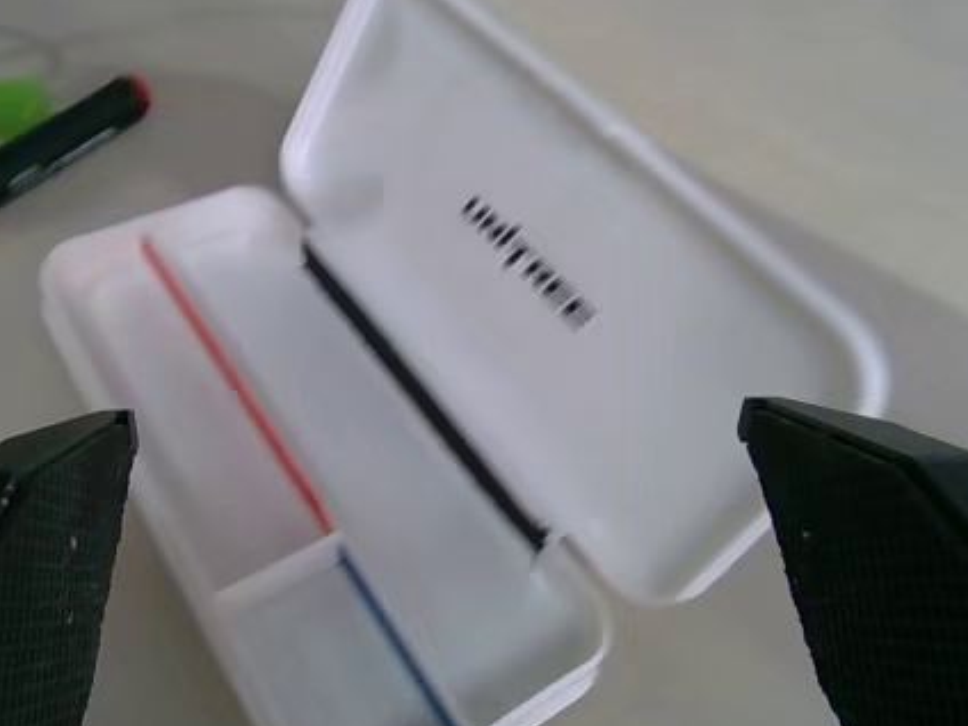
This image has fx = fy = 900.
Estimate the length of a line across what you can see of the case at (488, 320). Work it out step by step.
Real size ≈ 14.9 cm
Edge pixels: (186, 592), (669, 159)
Size in pixels = √((669 − 186)² + (592 − 159)²) = 649 px
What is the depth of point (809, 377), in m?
0.18
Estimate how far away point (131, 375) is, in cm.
25.6
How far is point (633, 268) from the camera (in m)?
0.21
